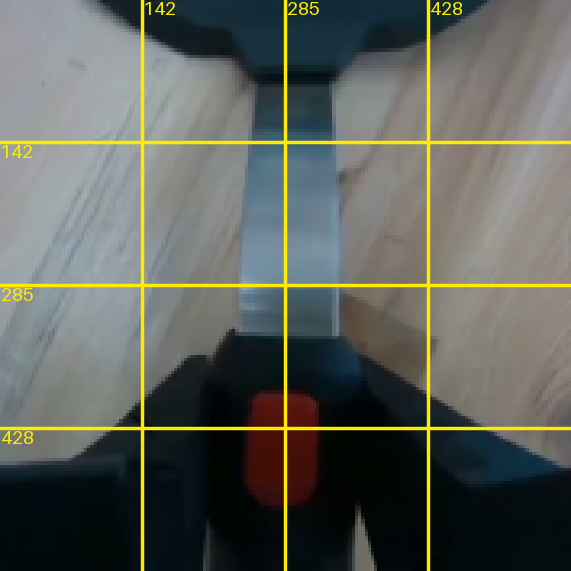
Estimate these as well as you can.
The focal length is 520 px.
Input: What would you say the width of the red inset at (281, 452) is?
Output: 0.012m
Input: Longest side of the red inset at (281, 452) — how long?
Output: 0.019m
